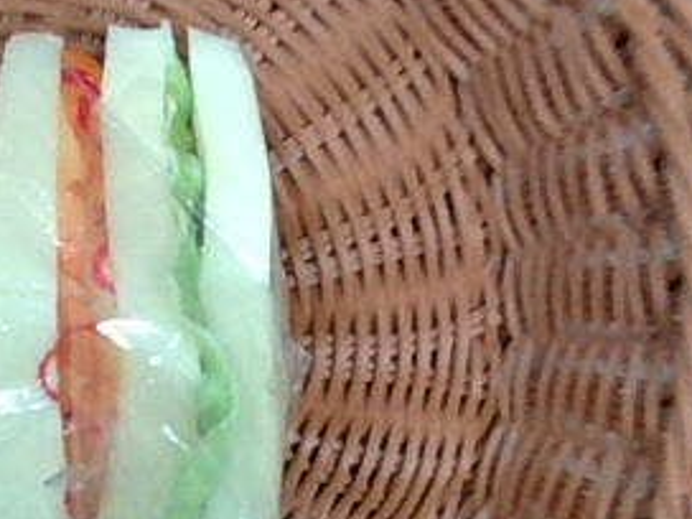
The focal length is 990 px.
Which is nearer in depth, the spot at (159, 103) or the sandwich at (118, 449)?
the sandwich at (118, 449)
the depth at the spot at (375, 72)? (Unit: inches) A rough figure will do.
~9 in
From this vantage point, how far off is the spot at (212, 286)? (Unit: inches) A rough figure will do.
~6 in
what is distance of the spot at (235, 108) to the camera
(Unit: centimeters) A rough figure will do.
~18 cm
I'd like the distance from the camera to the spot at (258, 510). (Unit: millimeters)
~144 mm
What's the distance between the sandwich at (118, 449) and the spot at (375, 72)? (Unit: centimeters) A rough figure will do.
~11 cm
